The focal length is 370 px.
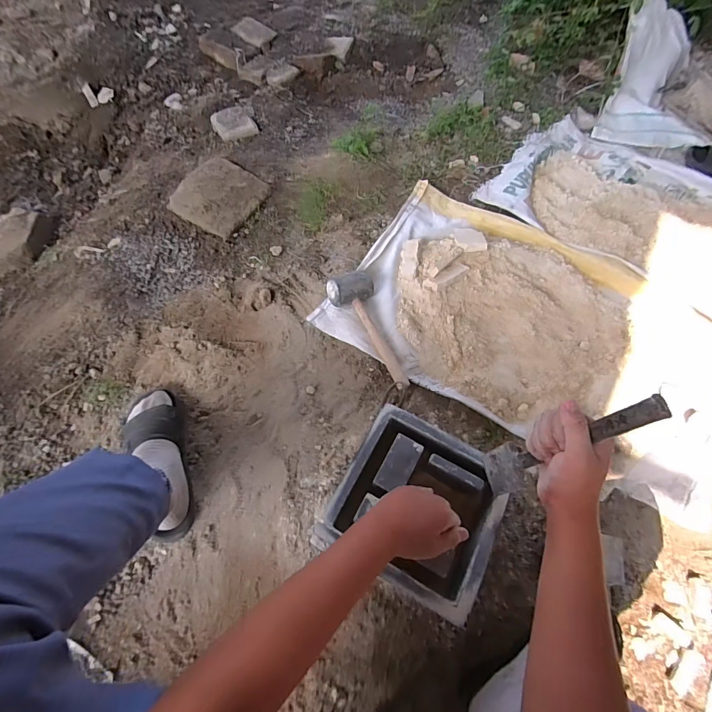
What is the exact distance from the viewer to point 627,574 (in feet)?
2.17

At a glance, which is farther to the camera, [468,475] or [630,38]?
[630,38]

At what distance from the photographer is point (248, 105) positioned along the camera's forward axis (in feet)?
3.73

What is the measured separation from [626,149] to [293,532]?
1.39 meters

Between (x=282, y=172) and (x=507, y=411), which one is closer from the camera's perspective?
(x=507, y=411)

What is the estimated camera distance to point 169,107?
47.40 inches

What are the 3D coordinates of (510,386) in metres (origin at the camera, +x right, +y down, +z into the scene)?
(0.325, 0.065, 0.781)

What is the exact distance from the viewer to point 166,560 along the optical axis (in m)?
0.66

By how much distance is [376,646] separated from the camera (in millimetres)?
591

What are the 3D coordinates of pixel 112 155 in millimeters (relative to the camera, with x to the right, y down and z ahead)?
(-857, -704, 1308)

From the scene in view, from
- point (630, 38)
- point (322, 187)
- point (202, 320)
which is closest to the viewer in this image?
point (202, 320)

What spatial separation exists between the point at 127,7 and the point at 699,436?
2.18m

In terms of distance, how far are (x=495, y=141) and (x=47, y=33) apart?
5.123ft

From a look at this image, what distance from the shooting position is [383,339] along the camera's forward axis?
0.81 metres

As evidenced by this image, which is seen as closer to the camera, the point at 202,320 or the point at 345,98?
the point at 202,320

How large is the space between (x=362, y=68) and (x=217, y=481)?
1391 mm

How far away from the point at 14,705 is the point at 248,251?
0.85 metres

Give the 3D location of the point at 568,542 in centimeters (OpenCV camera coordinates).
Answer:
(21.9, 19.3, 38.4)

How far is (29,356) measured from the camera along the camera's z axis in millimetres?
792

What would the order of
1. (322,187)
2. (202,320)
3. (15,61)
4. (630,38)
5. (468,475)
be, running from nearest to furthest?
(468,475) < (202,320) < (322,187) < (630,38) < (15,61)

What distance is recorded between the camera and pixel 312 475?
0.72 m

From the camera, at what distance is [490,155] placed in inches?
43.25

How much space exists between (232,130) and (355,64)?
1.837 ft
